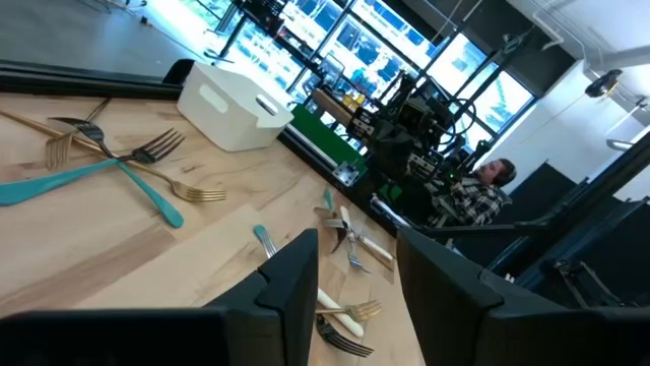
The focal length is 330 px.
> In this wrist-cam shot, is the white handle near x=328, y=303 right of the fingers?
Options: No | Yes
No
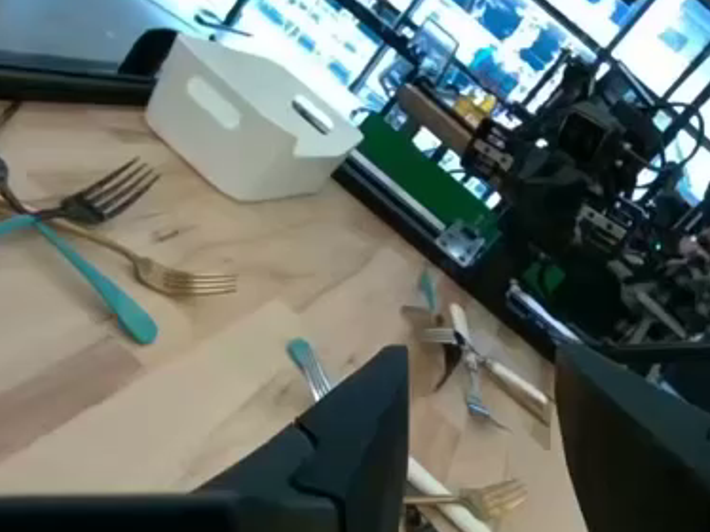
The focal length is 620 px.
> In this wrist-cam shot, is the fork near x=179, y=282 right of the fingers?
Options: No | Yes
No
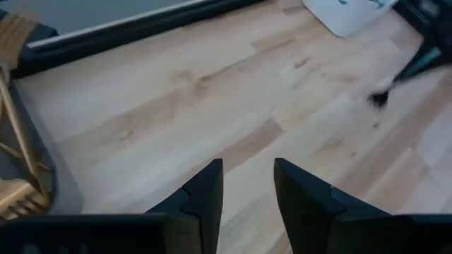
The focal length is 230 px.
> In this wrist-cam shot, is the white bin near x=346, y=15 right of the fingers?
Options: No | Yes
Yes
